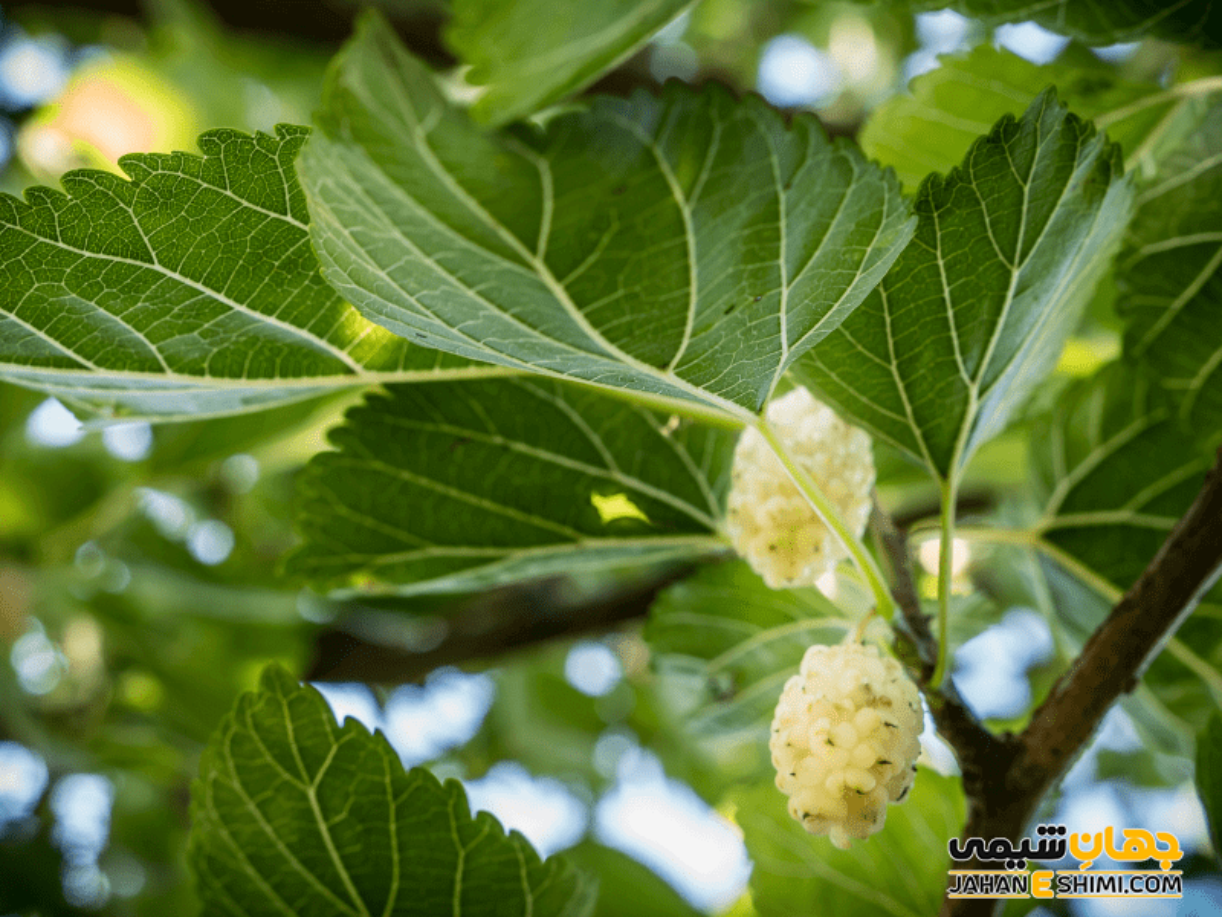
[request] Can you tell how far the green leaf underside at (596, 233) is from the camera?
[reply] 0.147 m
[request] The ripe white mulberry at (846, 740): how wide?
[reply] 0.018 m
[request] So how far is the green leaf underside at (596, 233) from the thin twig at (926, 659)?
[reply] 0.078 m
[request] What distance is the ripe white mulberry at (846, 740) from the camera at?
[reply] 0.162 m
